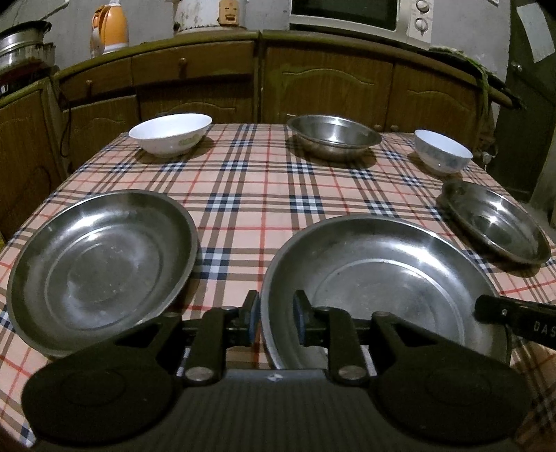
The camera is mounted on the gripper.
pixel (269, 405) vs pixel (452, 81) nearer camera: pixel (269, 405)
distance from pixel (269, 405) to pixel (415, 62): 84.5 centimetres
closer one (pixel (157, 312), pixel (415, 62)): pixel (157, 312)
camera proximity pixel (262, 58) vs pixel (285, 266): pixel (285, 266)
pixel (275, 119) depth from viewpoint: 70.5 centimetres
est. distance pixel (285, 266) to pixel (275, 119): 62.3 centimetres
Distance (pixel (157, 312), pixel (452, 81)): 92.7 centimetres
